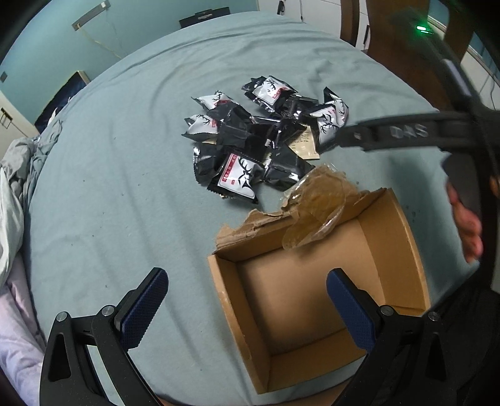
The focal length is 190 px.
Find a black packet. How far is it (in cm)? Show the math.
Location: (285, 169)
Endpoints: (272, 186), (297, 155)
Apparent size = √((297 - 272)² + (186 - 155)²) = 40 px
Real size ≈ 4.9 cm
Distance = focal length × real size / apparent size = 190 × 4.9 / 40 = 23.3 cm
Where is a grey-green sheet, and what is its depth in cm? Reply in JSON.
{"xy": [118, 206], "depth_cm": 24.8}
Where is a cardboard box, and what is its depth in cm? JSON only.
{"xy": [290, 334], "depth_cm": 18.3}
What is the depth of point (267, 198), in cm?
23.3
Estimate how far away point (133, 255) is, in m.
0.22
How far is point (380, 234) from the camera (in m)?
0.17
